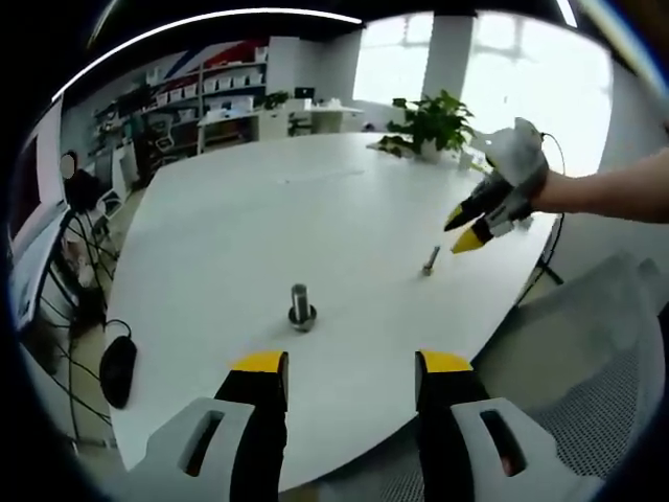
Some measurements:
Input: How far back from the lens is point (410, 142)?
Output: approximately 83.9 centimeters
Input: Please compute the straight-line distance between point (290, 205) and point (410, 142).
Output: approximately 64.3 centimeters
Input: Work out how far point (271, 130) is from the camera's viewpoint.
Output: approximately 250.6 centimeters
Input: What's the distance between point (271, 130) and point (433, 187)?
Output: approximately 267.4 centimeters
Input: How far away does point (290, 205) sit from the point where this was shot?
Output: approximately 49.5 centimeters
